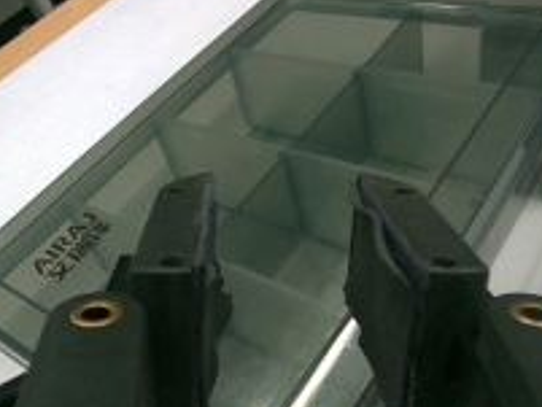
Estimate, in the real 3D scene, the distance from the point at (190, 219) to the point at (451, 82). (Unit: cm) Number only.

13.2

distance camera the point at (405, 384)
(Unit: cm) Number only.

8.6

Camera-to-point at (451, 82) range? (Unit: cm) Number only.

19.8

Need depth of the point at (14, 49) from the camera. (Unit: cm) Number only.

47.8

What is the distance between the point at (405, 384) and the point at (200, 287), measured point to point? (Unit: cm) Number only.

3.4

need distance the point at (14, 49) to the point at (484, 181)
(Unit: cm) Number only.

43.2

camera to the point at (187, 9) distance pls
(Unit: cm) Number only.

39.9

